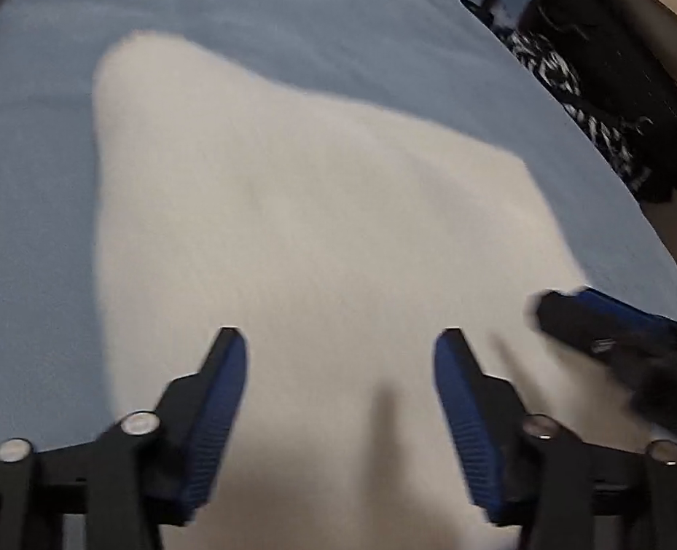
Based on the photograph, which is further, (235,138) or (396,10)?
(396,10)

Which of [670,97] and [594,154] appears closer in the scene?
[594,154]

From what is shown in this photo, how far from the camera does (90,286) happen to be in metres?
0.196

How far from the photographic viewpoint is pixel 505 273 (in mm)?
235

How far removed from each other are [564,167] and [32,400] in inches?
20.61

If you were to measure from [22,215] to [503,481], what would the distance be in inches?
9.78

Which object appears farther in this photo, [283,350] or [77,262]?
[77,262]

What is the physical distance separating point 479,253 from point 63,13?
42.7 cm

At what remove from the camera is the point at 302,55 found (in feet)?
1.317

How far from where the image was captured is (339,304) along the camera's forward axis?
0.580 ft

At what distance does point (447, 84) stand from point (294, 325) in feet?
1.347

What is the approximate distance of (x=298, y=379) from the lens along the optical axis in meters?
0.153

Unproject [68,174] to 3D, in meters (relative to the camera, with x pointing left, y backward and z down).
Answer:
(0.159, -0.226, -0.056)

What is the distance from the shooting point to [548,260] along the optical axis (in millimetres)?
259

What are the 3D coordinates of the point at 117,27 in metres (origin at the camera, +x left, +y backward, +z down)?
(0.207, -0.335, -0.225)

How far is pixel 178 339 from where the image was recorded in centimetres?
14.9

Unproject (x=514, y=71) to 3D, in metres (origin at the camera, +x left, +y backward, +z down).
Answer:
(-0.264, -0.583, -0.296)

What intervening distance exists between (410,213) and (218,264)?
4.28 inches

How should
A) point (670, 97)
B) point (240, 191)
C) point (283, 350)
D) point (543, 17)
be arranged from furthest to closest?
point (543, 17) > point (670, 97) > point (240, 191) > point (283, 350)

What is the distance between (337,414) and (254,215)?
0.086 meters

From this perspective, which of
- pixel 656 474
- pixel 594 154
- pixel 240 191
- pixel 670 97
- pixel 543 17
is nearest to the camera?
pixel 656 474

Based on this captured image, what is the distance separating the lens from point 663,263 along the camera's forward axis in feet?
1.427

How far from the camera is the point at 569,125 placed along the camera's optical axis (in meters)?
0.545
